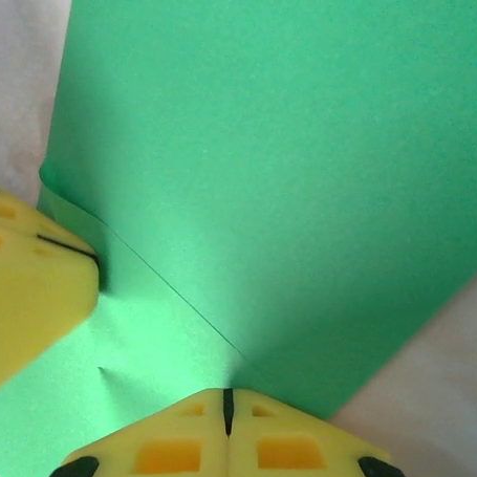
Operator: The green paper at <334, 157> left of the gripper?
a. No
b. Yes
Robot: a.
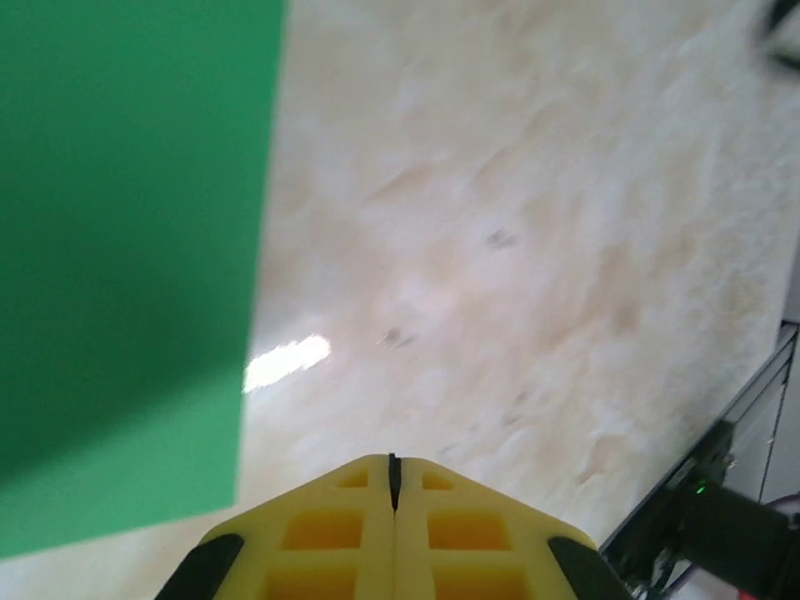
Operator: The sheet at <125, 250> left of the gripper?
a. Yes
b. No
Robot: a.
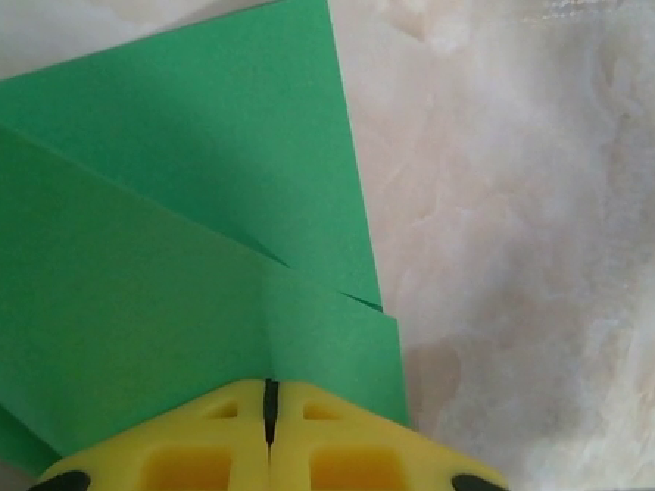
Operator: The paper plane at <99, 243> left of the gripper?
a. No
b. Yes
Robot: b.
